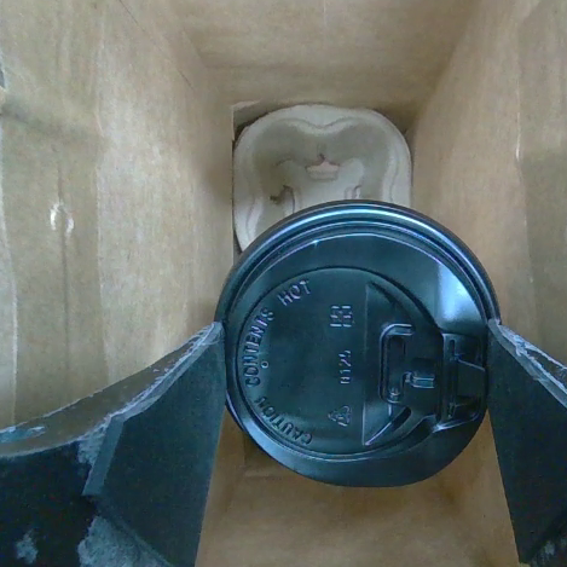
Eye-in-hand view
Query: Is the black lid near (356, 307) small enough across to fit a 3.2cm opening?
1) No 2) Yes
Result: 1)
